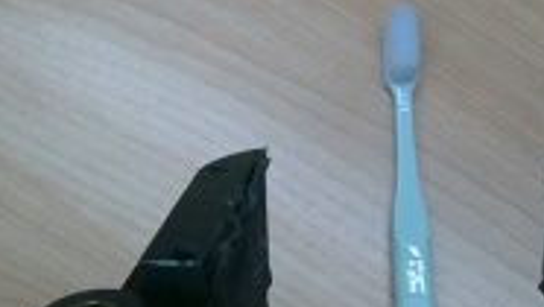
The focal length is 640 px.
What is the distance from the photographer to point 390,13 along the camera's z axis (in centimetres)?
22.9

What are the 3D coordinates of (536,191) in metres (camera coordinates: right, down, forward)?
(0.092, 0.013, 0.211)

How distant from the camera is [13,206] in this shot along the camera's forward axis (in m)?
0.219

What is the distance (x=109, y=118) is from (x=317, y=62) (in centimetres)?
7.5

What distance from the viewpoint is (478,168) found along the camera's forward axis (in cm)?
21.5

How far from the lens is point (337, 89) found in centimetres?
22.7

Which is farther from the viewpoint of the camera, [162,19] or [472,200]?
[162,19]

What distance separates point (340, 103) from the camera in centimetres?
22.5

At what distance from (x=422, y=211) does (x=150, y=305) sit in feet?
0.487

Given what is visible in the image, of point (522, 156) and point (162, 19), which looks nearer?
point (522, 156)

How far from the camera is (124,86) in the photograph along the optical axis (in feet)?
0.762

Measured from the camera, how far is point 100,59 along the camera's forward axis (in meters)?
0.236

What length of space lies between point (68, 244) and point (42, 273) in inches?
0.46

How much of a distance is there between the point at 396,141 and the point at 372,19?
5.0cm

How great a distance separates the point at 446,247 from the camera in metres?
0.206

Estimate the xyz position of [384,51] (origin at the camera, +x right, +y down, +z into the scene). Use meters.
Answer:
(0.041, -0.037, 0.225)

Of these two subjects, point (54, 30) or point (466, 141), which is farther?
point (54, 30)

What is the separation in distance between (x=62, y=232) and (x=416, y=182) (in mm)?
117

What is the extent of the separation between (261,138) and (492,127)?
0.082m

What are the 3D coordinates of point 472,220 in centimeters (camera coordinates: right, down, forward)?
(6.8, 2.3, 20.9)

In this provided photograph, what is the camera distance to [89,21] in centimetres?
24.2
